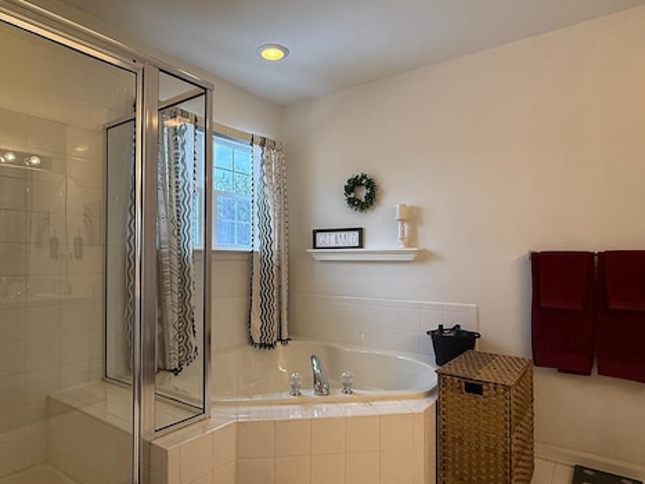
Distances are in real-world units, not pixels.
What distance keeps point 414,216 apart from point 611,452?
5.62 ft

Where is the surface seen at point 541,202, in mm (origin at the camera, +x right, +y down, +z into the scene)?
(1264, -224, 2534)

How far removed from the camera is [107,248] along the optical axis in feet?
6.60

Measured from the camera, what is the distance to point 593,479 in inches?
88.5

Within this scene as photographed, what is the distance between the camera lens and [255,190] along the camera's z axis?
315 cm

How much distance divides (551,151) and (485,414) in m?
1.54

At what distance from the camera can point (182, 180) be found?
208 cm

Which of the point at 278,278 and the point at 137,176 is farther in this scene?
the point at 278,278

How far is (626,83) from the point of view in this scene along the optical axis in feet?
7.76

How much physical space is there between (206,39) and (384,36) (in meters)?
1.04

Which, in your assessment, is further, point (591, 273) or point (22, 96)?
point (591, 273)

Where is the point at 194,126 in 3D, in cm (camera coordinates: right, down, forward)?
(-64, -57, 202)

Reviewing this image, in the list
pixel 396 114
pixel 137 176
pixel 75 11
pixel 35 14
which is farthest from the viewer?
pixel 396 114

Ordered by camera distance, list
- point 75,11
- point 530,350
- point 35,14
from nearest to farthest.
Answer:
point 35,14
point 75,11
point 530,350

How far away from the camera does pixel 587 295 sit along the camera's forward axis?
2350 mm

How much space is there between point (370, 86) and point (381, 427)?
7.67 ft

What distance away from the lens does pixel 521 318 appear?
2.56m

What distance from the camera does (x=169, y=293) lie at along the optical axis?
1880 mm

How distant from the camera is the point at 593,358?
7.71ft

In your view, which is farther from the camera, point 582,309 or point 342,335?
point 342,335

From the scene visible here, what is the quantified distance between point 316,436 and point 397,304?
1322 mm

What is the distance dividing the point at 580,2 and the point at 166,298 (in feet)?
8.33

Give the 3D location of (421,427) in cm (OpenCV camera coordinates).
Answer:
(45, 86, 192)
